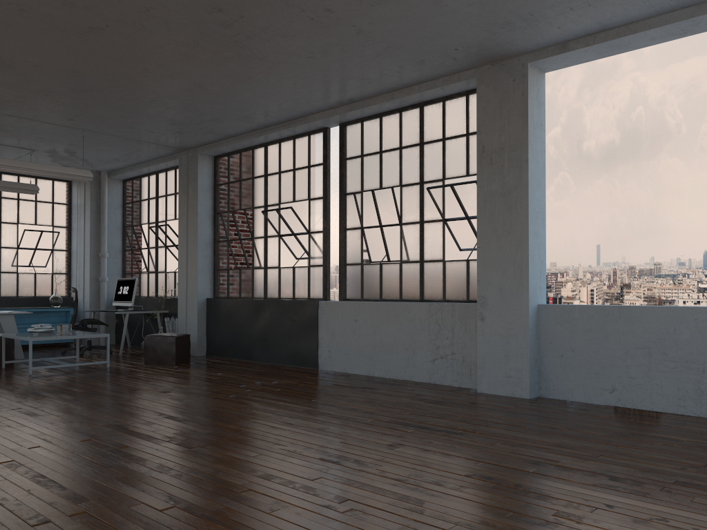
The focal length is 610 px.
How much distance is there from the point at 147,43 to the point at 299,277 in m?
3.71

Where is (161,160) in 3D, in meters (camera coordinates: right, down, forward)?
(-3.24, -2.05, 10.30)

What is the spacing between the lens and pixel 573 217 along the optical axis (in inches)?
1319

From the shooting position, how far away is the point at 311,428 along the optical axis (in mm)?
4504

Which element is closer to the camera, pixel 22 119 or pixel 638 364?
pixel 638 364

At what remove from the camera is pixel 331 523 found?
2.66 m

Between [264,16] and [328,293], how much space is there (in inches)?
150

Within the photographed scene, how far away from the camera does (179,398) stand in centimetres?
576

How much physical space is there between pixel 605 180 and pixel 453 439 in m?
30.9

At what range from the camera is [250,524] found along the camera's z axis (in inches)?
104

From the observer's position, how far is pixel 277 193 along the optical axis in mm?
8756

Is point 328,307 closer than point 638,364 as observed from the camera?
No

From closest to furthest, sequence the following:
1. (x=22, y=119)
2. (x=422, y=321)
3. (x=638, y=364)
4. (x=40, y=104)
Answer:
(x=638, y=364), (x=422, y=321), (x=40, y=104), (x=22, y=119)

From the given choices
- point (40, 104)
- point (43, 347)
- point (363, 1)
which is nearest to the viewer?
point (363, 1)

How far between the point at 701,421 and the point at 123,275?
1011 centimetres

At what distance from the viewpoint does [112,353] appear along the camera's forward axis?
9.93 meters

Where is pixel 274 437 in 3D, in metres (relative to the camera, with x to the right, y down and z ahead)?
(-0.54, 1.07, 4.21)

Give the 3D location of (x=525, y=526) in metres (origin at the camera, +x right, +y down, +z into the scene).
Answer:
(0.74, 1.05, 2.62)

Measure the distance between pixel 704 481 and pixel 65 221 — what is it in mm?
11617

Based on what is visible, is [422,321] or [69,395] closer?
[69,395]

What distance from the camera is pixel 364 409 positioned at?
17.1ft

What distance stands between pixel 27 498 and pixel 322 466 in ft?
4.94

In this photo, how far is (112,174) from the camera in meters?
11.5
